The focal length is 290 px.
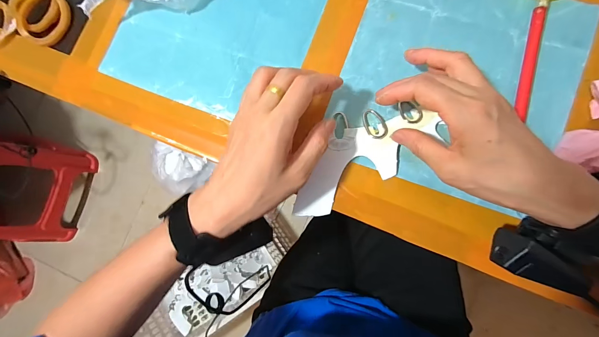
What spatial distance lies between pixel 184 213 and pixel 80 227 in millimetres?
1158

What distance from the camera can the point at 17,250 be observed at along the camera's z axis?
3.475 ft

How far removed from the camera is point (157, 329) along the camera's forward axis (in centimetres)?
87.4

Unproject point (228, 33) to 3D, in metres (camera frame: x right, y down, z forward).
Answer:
(-0.079, -0.150, 0.322)

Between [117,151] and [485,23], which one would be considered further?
[117,151]

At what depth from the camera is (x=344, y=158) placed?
292mm

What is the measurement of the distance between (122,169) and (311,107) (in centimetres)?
106.9

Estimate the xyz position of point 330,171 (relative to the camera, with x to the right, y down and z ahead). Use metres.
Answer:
(0.032, 0.003, 0.291)

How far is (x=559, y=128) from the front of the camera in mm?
280

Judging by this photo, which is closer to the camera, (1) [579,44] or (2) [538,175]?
(2) [538,175]

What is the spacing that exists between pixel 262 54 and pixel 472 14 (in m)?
0.225

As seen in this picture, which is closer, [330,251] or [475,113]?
[475,113]

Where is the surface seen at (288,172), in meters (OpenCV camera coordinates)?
(-0.009, 0.004, 0.226)

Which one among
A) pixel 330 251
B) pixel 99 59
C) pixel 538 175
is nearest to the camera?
pixel 538 175

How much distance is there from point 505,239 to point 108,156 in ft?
4.129

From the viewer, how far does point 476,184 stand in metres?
0.216

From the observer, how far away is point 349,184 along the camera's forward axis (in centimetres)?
29.1

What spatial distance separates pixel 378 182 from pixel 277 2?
226 millimetres

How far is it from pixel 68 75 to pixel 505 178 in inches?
17.68

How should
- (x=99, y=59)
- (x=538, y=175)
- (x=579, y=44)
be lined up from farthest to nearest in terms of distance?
1. (x=99, y=59)
2. (x=579, y=44)
3. (x=538, y=175)

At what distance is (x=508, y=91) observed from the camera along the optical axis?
286 mm

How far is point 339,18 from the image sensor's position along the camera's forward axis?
0.317 metres

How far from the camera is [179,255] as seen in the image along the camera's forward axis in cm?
23.4
